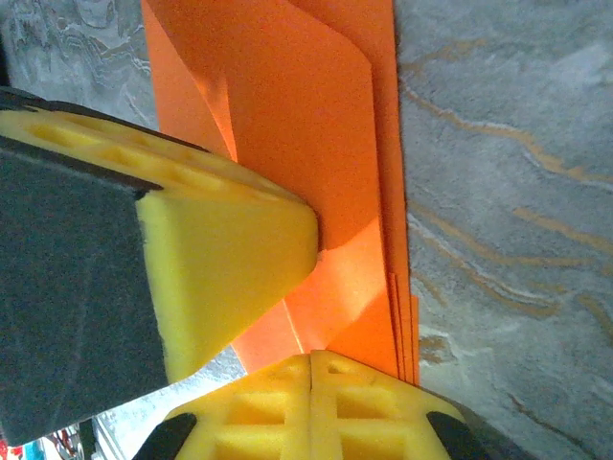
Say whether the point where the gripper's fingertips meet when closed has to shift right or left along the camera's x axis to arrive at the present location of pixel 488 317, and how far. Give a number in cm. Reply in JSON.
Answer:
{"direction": "right", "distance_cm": 2.9}

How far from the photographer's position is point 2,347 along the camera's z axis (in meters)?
0.060

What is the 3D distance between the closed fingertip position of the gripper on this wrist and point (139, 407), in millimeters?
173

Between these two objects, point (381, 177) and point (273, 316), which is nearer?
point (381, 177)

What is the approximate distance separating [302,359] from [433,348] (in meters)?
0.030

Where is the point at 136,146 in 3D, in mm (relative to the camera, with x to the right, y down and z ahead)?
(-36, -17, 77)

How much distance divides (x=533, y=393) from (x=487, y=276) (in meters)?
0.020

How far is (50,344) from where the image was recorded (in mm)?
61

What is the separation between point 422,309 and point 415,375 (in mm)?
15

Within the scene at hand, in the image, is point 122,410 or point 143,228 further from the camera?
point 122,410

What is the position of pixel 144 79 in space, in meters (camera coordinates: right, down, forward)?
(-0.059, -0.055, 0.135)

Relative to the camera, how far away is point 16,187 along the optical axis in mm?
53

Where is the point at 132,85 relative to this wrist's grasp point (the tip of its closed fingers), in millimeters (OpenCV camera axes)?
(-69, -91, 50)

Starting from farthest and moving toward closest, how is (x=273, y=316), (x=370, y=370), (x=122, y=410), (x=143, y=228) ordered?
1. (x=122, y=410)
2. (x=273, y=316)
3. (x=370, y=370)
4. (x=143, y=228)

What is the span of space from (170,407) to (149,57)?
15.4 cm

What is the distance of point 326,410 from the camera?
64 mm

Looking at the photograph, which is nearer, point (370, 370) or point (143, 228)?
point (143, 228)

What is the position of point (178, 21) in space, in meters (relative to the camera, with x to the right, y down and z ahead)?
(-0.037, -0.060, 0.106)

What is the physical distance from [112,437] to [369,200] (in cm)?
31.0

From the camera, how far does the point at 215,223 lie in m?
0.062

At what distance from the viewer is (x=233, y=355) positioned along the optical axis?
12.7cm

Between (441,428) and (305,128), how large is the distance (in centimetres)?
6.1

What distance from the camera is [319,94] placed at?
0.075 metres

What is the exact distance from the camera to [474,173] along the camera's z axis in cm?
6.0

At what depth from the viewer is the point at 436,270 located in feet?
0.223

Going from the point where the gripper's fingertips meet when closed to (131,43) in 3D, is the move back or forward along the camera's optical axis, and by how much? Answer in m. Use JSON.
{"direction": "forward", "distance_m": 0.044}

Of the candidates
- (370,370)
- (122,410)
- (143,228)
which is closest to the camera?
(143,228)
